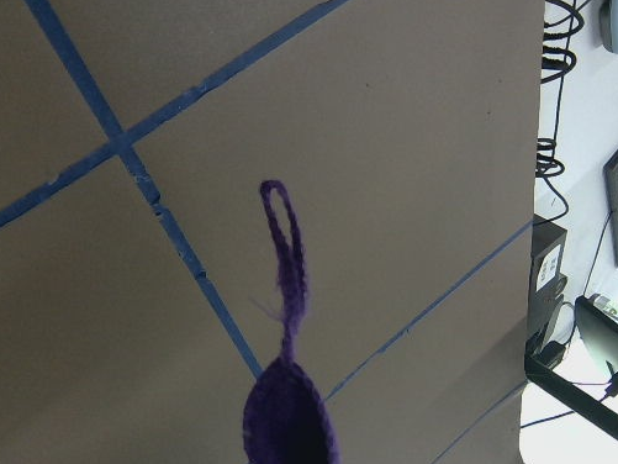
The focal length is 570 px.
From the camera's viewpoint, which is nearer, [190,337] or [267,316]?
[190,337]

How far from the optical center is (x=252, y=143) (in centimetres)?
40.3

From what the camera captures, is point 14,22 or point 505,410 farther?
point 505,410

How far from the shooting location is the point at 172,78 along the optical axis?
343 millimetres

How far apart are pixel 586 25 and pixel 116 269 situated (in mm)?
713

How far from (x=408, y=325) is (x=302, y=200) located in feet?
0.908

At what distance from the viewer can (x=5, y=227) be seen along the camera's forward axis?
31.9cm

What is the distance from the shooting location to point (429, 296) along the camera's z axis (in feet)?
2.196

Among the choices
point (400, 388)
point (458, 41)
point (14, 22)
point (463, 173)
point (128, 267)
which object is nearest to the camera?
point (14, 22)

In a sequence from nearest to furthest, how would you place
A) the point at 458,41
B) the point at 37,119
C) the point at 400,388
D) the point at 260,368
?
the point at 37,119
the point at 458,41
the point at 260,368
the point at 400,388

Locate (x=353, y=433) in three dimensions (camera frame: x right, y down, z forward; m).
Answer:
(0.056, 0.254, 0.716)

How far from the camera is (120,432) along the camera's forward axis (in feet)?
1.485

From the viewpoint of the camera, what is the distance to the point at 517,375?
1005 millimetres

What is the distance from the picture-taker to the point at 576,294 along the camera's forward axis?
1294 mm

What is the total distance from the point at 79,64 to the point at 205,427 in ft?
1.131

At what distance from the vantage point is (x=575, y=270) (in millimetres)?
1217

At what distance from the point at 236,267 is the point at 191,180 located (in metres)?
0.092

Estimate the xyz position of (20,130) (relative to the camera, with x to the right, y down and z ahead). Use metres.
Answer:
(-0.153, -0.054, 0.301)

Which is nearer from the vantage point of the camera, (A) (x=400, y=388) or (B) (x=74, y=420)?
(B) (x=74, y=420)

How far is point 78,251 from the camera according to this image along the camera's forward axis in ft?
1.163

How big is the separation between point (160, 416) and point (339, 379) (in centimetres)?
22.2

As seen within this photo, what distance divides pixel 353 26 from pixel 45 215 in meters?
0.243

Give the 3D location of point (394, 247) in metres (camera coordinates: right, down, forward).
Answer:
(0.084, 0.015, 0.574)
